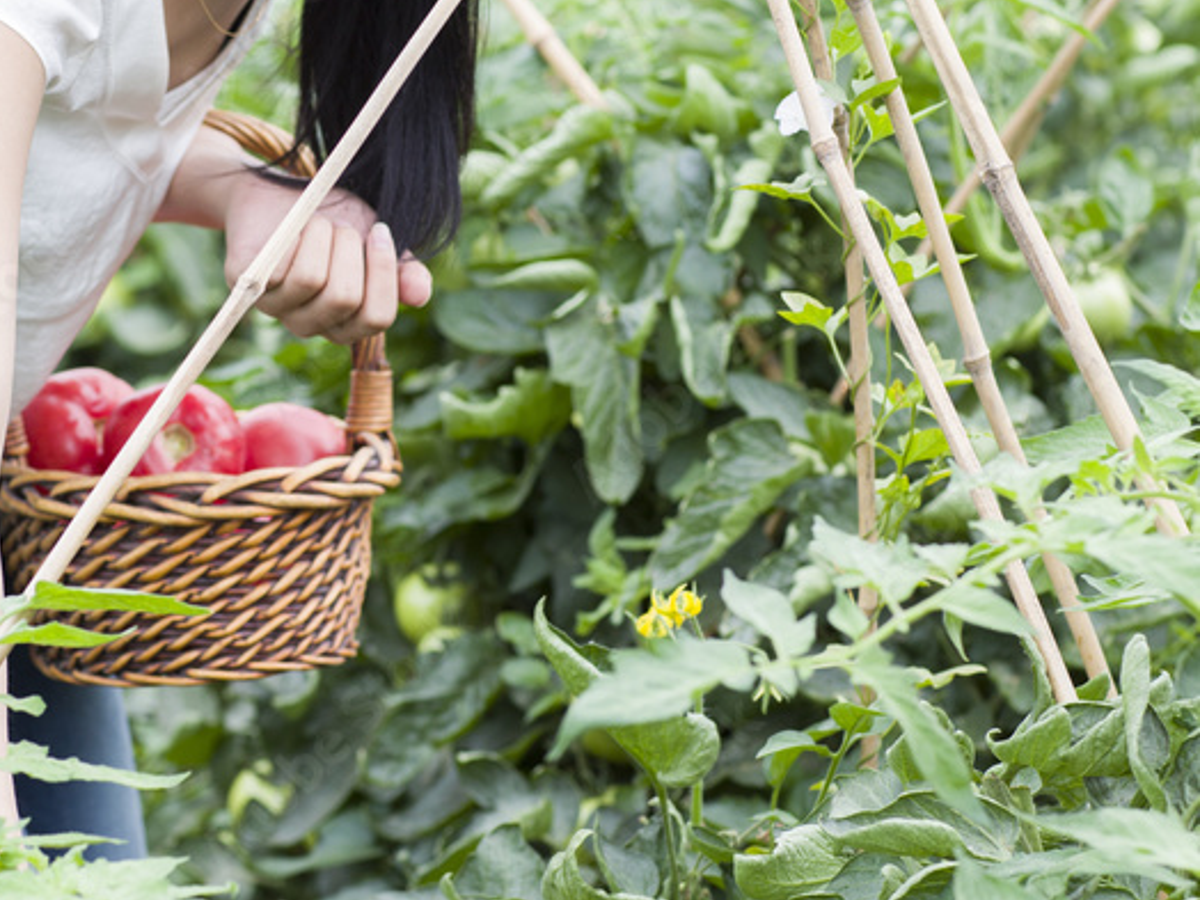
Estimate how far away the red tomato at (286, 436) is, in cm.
417.1
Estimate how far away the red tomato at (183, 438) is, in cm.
414.2
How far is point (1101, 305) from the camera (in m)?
4.281
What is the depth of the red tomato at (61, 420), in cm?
410.1
